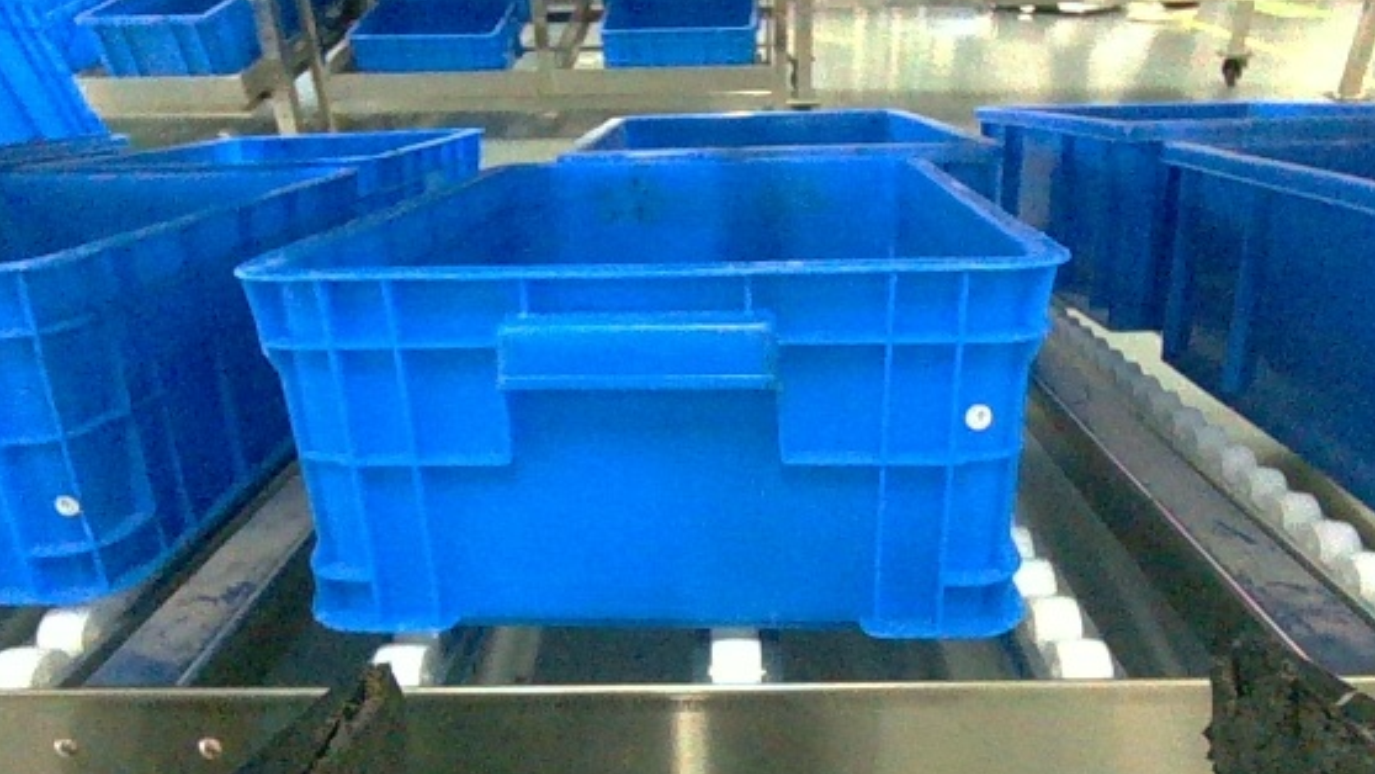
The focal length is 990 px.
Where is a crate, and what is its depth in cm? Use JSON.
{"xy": [669, 393], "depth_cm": 38.1}
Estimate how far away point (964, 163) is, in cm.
78.7
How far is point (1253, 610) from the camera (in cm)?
41.0
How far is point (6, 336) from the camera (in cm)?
41.2
